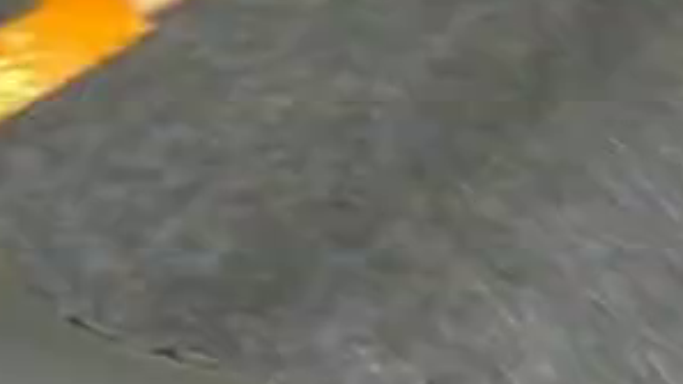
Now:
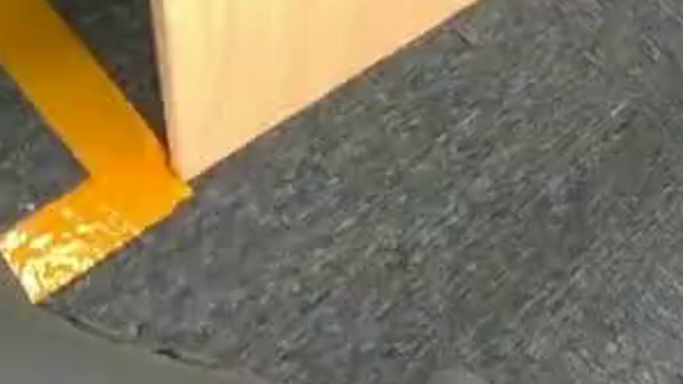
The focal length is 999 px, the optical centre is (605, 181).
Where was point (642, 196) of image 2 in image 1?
[606, 69]
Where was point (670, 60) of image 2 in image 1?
out of view
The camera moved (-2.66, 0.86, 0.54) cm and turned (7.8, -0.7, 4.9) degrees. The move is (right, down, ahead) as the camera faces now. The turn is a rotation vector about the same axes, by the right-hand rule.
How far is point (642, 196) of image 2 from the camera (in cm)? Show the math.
Match in image 1: (606, 69)
Lens distortion: small
Corrected for the turn = (606, 69) rotated by (-7.8, 0.7, -4.9) degrees = (614, 205)
Disparity in x = 614 - 642 = -28 px
Pixels from centre = 614 - 605 = 9 px
Depth = (focal length * move right - pixels from centre * move ahead) / disparity = (999 * (-2.66) - 9 * 0.54) / (-28) = (-2657.34 - 4.86) / (-28) = -2662.2 / (-28) = 95.1 cm
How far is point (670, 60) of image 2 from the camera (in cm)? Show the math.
Match in image 1: out of view, so can't triangulate
Depth by eye ~ 104.3 cm
